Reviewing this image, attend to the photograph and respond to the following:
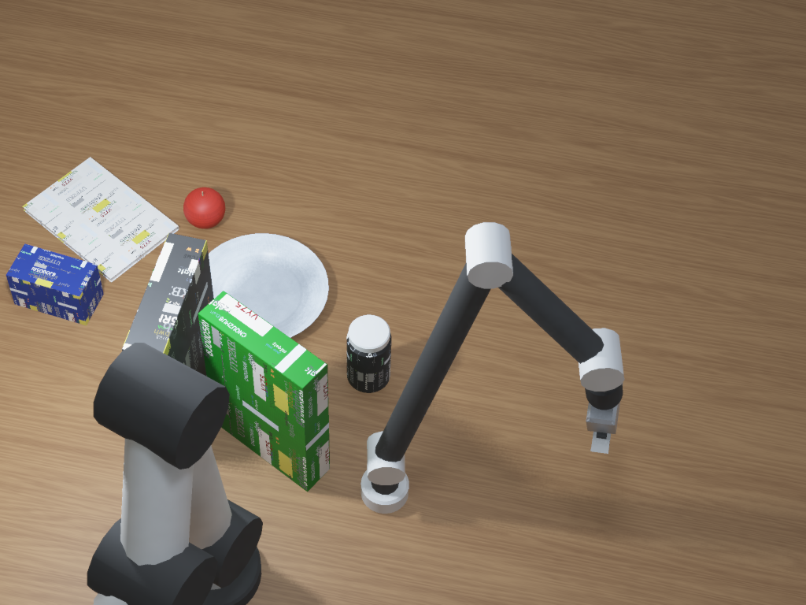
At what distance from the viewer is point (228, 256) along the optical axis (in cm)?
260.2

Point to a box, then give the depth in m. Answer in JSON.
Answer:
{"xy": [55, 284], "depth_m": 2.475}

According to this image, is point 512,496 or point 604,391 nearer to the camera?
point 604,391

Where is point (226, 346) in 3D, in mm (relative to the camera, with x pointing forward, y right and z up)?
(2204, -250, -62)

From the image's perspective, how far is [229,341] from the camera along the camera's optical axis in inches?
86.06

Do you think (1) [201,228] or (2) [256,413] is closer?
(2) [256,413]

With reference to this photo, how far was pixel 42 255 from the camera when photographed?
2.508m

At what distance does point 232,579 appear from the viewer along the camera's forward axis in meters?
2.178

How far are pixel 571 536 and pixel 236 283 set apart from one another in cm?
69.7

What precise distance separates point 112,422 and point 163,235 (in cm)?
85.7

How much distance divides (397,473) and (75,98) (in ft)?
3.332

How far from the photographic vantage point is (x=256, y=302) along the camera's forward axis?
2.562 metres

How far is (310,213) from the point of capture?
8.785ft

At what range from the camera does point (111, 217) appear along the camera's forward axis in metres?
2.647

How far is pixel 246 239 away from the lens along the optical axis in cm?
261.4

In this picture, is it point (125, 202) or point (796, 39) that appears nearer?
point (125, 202)

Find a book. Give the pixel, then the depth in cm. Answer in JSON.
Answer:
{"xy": [101, 218], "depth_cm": 264.6}

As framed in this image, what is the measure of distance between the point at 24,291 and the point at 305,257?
459 mm

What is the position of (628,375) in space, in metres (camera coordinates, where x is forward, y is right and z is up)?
(2.503, 0.362, -0.117)
